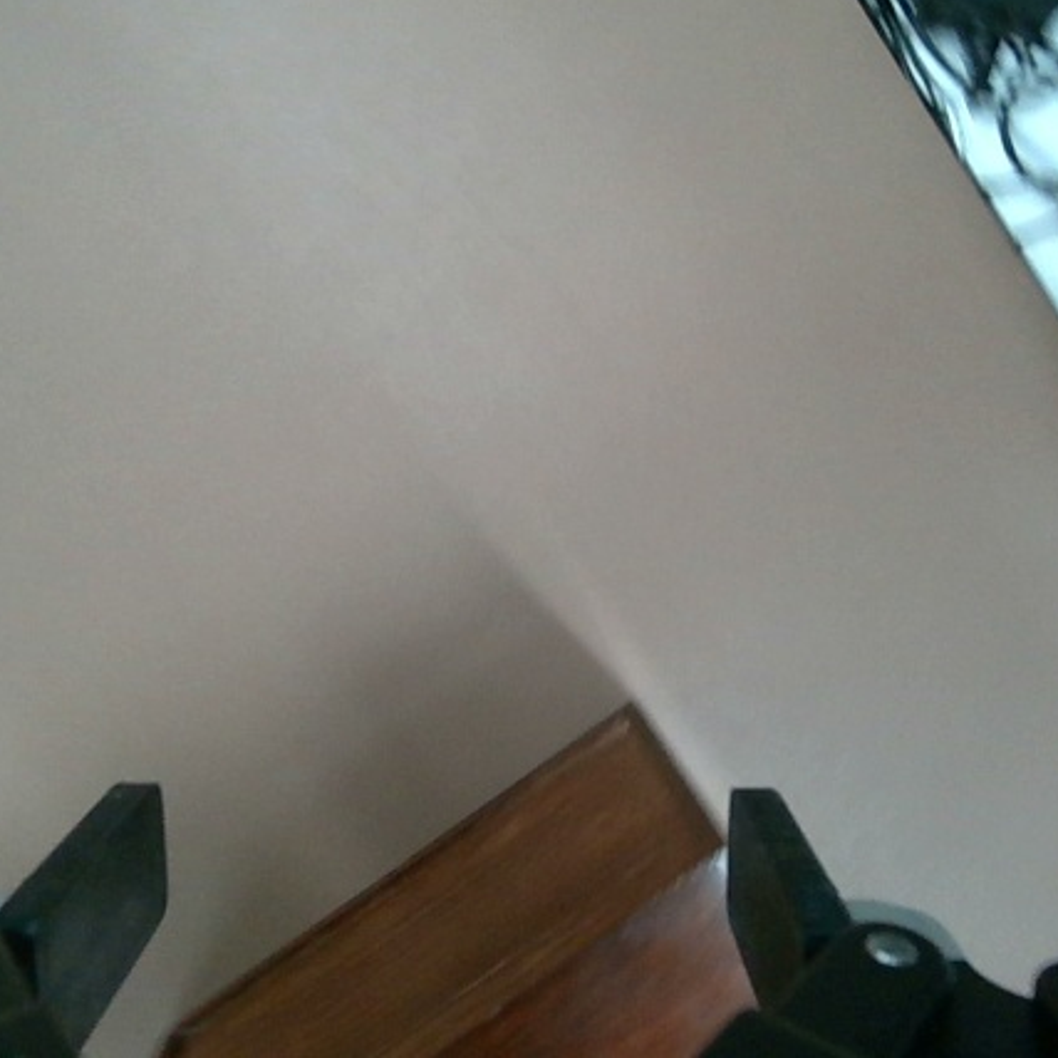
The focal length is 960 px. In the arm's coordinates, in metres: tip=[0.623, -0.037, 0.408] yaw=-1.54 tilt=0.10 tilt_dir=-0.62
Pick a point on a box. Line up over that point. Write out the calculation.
Box: at (524, 922)
Going straight down, the gripper lands at: (447, 574)
Gap right in the picture ≈ 0.032 m
Gap up in the picture ≈ -0.138 m
Picture right, in the arm's axes = (cos(yaw), sin(yaw)) = (cos(-1.54), sin(-1.54)) = (0.031, -1.000)
Picture up, in the arm's axes = (-sin(yaw), cos(yaw)) = (1.000, 0.031)
Move = gap right × picture right + gap up × picture up = 0.032 × (0.031, -1.000) + (-0.138) × (1.000, 0.031) = (-0.137, -0.036) m
Target = tip + move = (0.623, -0.037) + (-0.137, -0.036) = (0.486, -0.073) m
Length of the move = √((-0.137)² + (-0.036)²) = 0.142 m
Already lined up (within 0.02 m)? 0.142 ≥ 0.02, so no
